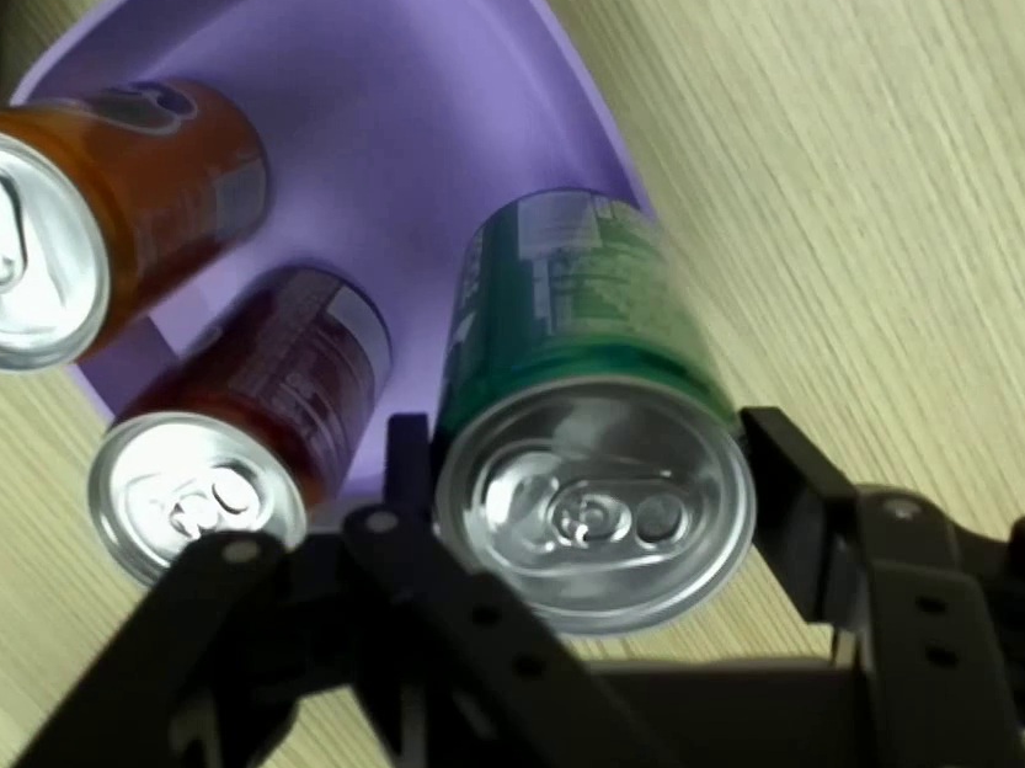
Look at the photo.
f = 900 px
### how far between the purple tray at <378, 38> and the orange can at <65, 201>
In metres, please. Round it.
The distance is about 0.12 m.

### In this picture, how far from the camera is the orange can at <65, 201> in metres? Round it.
0.18 m from the camera.

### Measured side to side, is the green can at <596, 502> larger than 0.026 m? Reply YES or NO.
YES.

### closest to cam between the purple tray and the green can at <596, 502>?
It's the green can.

